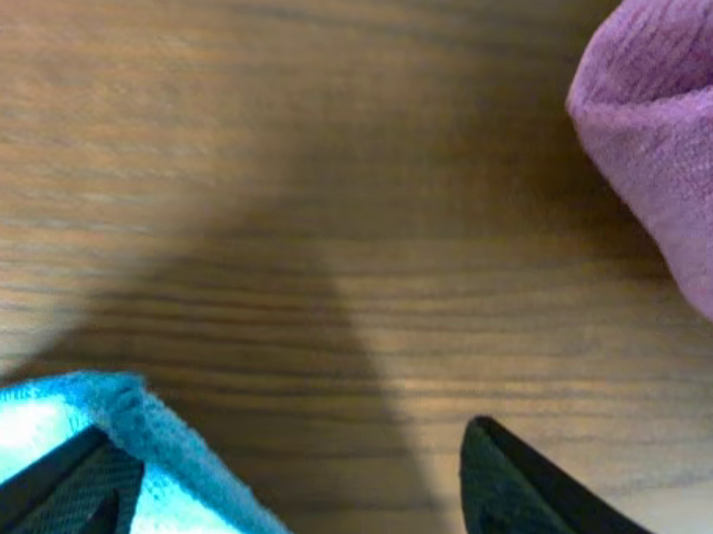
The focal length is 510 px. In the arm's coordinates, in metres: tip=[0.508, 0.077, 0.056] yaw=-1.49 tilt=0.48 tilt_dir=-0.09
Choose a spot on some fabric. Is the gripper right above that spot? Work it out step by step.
Fabric: at (687, 102)
Going straight down, the gripper lands at: (282, 389)
Offset right in the picture: about 0.078 m
Offset up in the picture: about 0.069 m
Picture right, in the arm's axes = (cos(yaw), sin(yaw)) = (cos(-1.49), sin(-1.49)) = (0.081, -0.997)
Picture up, in the arm's axes = (-sin(yaw), cos(yaw)) = (0.997, 0.081)
Move = offset right * picture right + offset up * picture up = 0.078 * (0.081, -0.997) + 0.069 * (0.997, 0.081) = (0.075, -0.072) m
Target = tip + move = (0.508, 0.077) + (0.075, -0.072) = (0.583, 0.005) m
Distance to move = sqrt(0.075^2 + (-0.072)^2) = 0.104 m
Lined up (within 0.02 m)? 0.104 >= 0.02, so no
